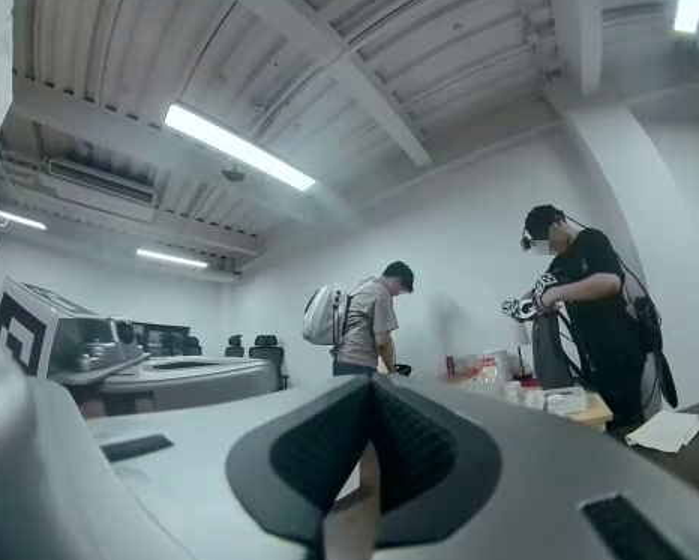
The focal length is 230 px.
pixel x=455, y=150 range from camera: 1.60 m.
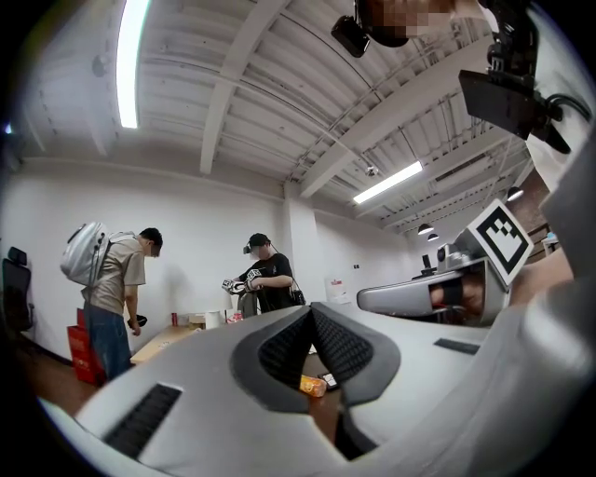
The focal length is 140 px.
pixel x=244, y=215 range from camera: 1.80 m.
